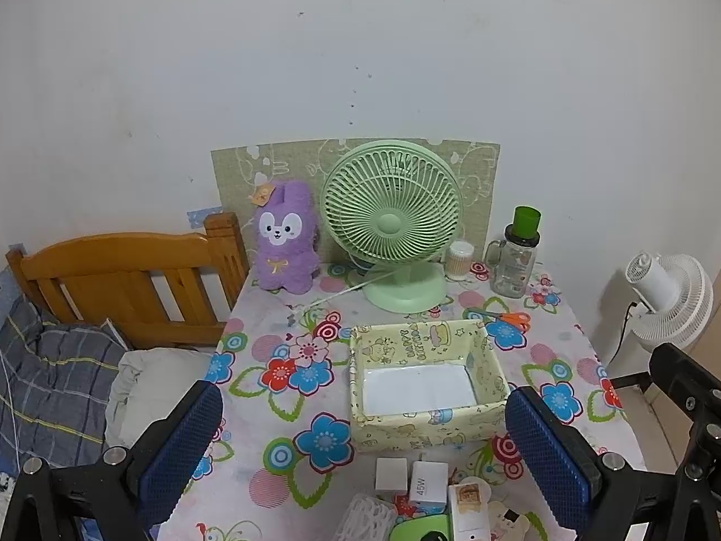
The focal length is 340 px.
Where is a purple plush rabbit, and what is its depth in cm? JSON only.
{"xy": [284, 245], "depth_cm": 64.8}
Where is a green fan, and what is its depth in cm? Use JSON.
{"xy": [391, 220], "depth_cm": 48.3}
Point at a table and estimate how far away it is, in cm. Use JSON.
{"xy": [269, 453], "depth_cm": 42.3}
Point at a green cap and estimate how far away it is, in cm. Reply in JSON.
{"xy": [526, 222], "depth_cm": 57.3}
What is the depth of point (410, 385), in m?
0.501
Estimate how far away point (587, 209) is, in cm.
69.5
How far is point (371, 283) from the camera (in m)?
0.693
